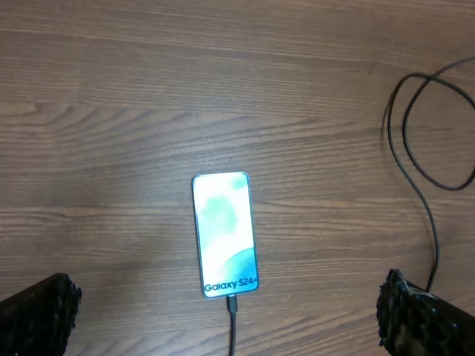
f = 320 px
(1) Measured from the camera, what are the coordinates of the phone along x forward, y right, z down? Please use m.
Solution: (0.424, -0.014, 0.016)
